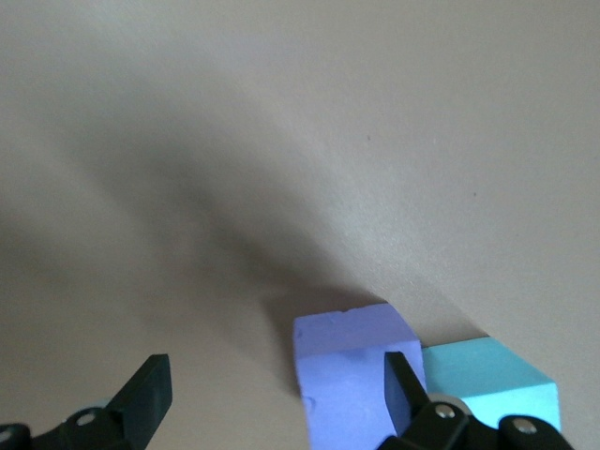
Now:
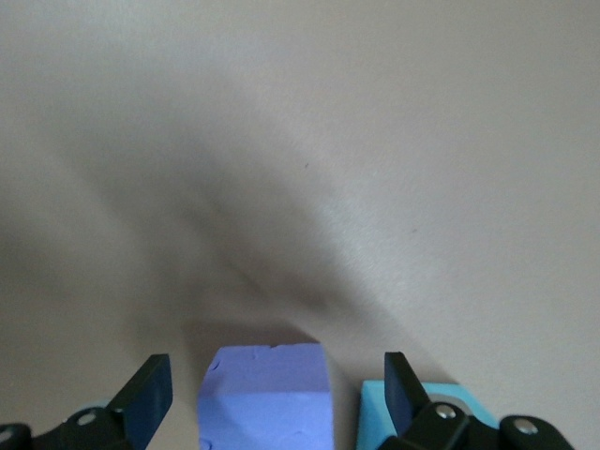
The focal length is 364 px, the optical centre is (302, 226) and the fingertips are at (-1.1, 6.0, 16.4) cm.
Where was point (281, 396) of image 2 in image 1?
[373, 349]
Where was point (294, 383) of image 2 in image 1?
[381, 338]
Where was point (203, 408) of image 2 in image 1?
[303, 368]
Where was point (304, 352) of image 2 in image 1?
[377, 312]
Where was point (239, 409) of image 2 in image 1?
[335, 366]
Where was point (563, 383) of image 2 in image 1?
out of view
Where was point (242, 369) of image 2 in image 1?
[326, 333]
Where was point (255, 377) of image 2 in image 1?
[342, 338]
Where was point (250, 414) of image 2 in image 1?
[346, 370]
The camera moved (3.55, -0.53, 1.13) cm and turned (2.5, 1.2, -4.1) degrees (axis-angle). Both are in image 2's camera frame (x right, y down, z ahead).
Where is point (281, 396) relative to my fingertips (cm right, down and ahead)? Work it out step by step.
Same point in image 1: (373, 349)
Lens distortion: small
With the camera's turn undone = (373, 349) rotated by (-2.5, -1.2, 4.1) degrees = (357, 371)
Disparity in x = 357 - 281 = 76 px
Pixels from centre = 357 - 302 = 55 px
Depth = (focal length · move right - pixels from centre · move ahead) / disparity = (364 · 3.55 - 55 · 1.13) / 76 = (1292.2 - 62.15) / 76 = 1230.05 / 76 = 16.2 cm
Right of the camera = (x - centre x) · depth / focal length = (281 - 302) · 16.2 / 364 = -0.9 cm
Down from the camera = (y - centre y) · depth / focal length = (396 - 226) · 16.2 / 364 = 7.6 cm
From the fingertips = (right, down, depth) - fingertips = (-0.9, 7.6, 16.2) - (-1.1, 6.0, 16.4) = (0.2, 1.6, -0.2) cm
Between the fingers? maybe
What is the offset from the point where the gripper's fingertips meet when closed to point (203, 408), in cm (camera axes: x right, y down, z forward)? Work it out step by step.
Same point in image 1: (303, 368)
Lens distortion: small
With the camera's turn undone = (303, 368) rotated by (-2.5, -1.2, 4.1) degrees = (284, 386)
Disparity in x = 284 - 203 = 81 px
Pixels from centre = 284 - 302 = -18 px
Depth = (focal length · move right - pixels from centre · move ahead) / disparity = (364 · 3.55 - (-18) · 1.13) / 81 = (1292.2 - (-20.34)) / 81 = 1312.54 / 81 = 16.2 cm
Right of the camera = (x - centre x) · depth / focal length = (203 - 302) · 16.2 / 364 = -4.4 cm
Down from the camera = (y - centre y) · depth / focal length = (408 - 226) · 16.2 / 364 = 8.1 cm
From the fingertips = (right, down, depth) - fingertips = (-4.4, 8.1, 16.2) - (-1.1, 6.0, 16.4) = (-3.3, 2.1, -0.2) cm
Between the fingers? no
